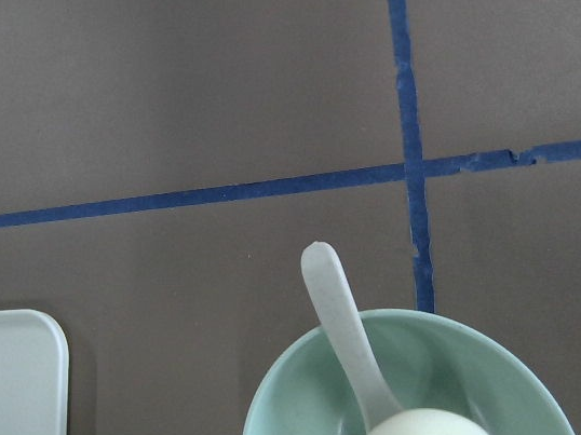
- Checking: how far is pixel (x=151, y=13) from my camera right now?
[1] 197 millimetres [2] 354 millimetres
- [2] 354 millimetres
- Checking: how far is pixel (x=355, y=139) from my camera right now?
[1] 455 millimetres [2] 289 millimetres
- [2] 289 millimetres
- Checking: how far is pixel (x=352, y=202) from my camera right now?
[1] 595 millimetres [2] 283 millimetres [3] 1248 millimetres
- [2] 283 millimetres
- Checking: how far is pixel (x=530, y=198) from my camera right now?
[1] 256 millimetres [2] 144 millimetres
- [1] 256 millimetres
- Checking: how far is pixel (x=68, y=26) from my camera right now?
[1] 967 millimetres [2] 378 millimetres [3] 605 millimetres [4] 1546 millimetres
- [2] 378 millimetres
